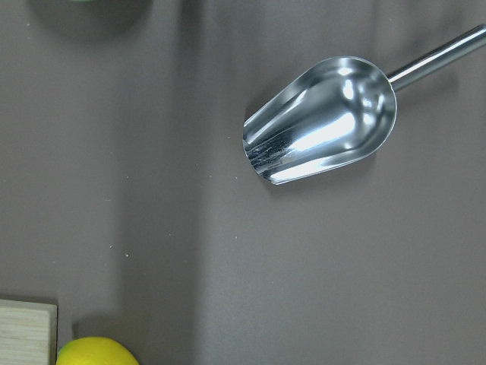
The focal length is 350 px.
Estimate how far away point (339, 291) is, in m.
0.378
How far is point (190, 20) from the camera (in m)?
0.367
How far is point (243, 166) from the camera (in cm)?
37.3
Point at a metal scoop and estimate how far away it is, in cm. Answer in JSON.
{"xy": [323, 122], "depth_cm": 34.4}
